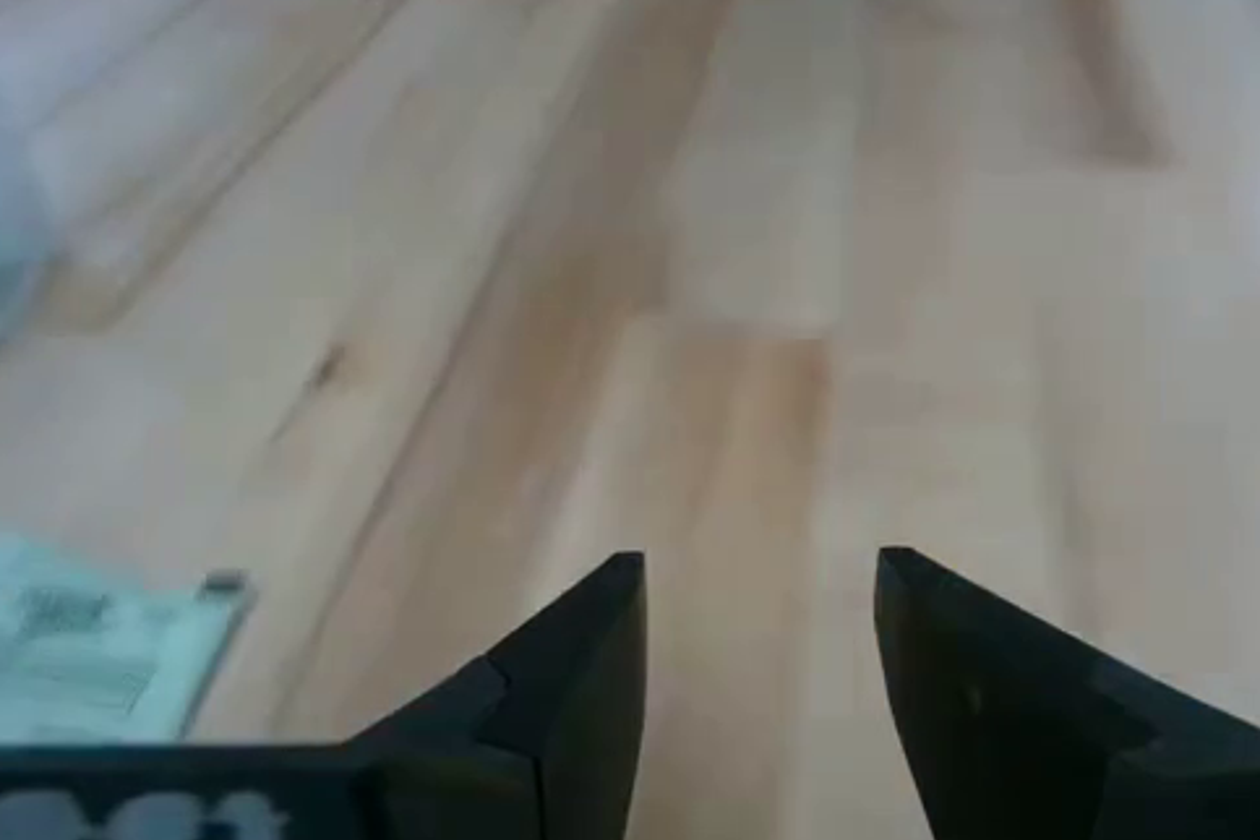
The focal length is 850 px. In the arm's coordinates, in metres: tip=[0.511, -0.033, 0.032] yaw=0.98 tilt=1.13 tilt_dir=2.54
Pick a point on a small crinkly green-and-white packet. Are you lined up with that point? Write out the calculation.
Small crinkly green-and-white packet: pixel (16, 645)
Spot straight below the gripper: (750, 721)
Error right in the picture ≈ -0.122 m
Error up in the picture ≈ 0.010 m
Picture right, in the arm's axes = (cos(yaw), sin(yaw)) = (cos(0.98), sin(0.98)) = (0.557, 0.830)
Picture up, in the arm's axes = (-sin(yaw), cos(yaw)) = (-0.830, 0.557)
Move = error right * picture right + error up * picture up = -0.122 * (0.557, 0.830) + 0.010 * (-0.830, 0.557) = (-0.076, -0.096) m
New position = tip + move = (0.511, -0.033) + (-0.076, -0.096) = (0.435, -0.129) m
Length of the move = sqrt((-0.076)^2 + (-0.096)^2) = 0.122 m
Lined up (within 0.02 m)? 0.122 >= 0.02, so no
